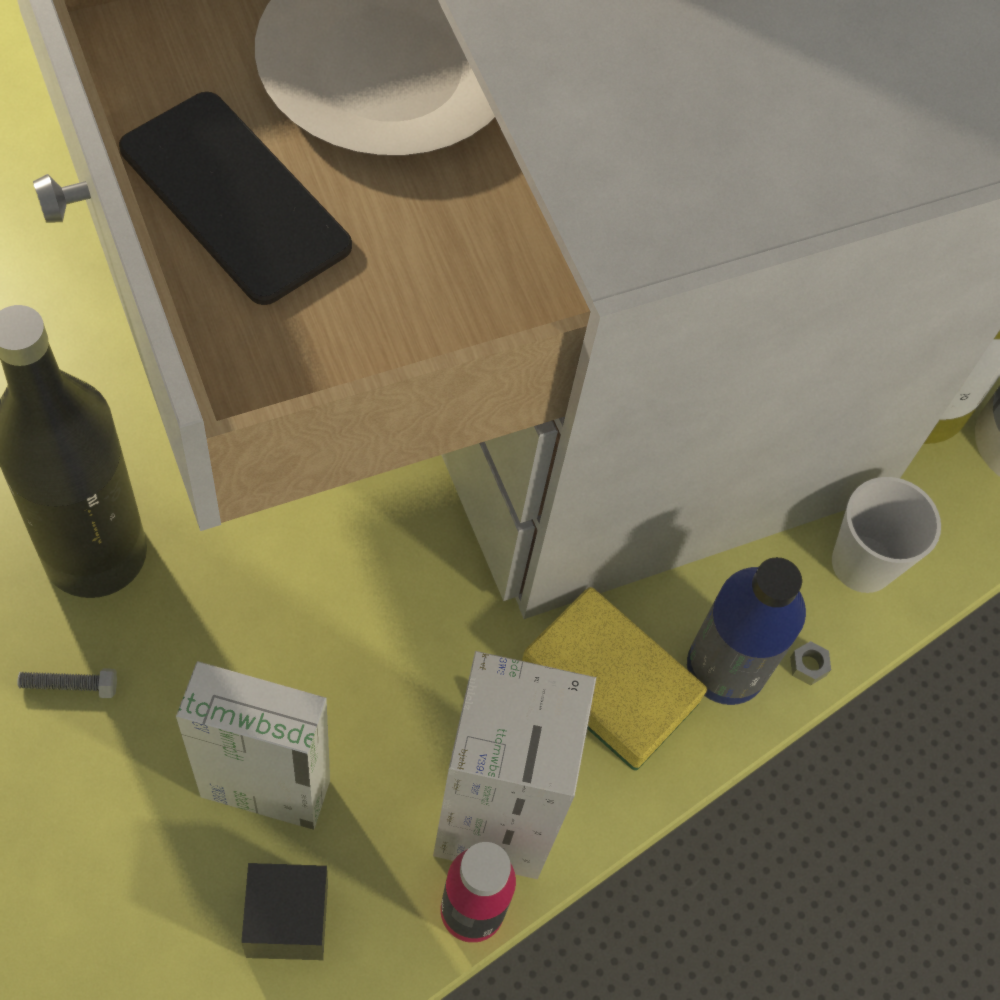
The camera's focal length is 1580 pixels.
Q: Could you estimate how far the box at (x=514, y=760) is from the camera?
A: 0.905 meters
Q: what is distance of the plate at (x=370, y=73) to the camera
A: 1.024 meters
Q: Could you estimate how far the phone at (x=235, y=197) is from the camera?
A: 0.966 meters
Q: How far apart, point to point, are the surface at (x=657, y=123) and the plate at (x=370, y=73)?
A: 0.243 meters
